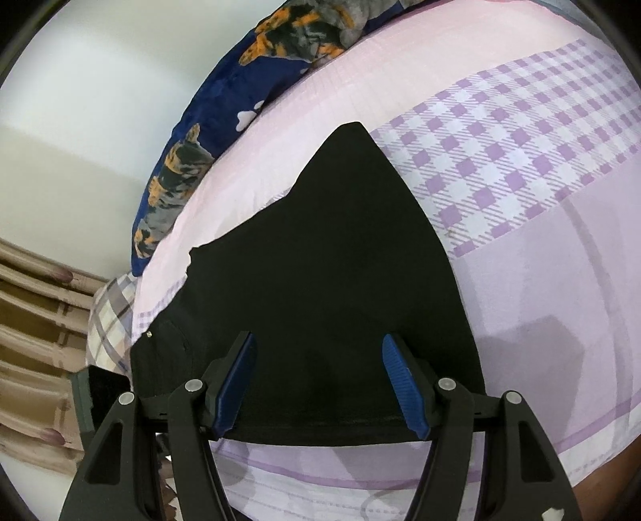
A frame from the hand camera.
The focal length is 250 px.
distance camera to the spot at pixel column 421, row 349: 11.7cm.
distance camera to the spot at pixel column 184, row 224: 45.4cm.
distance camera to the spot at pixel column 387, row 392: 12.3cm.
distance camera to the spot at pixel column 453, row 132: 14.0cm.
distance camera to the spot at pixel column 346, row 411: 13.2cm.
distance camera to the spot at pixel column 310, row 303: 17.5cm.
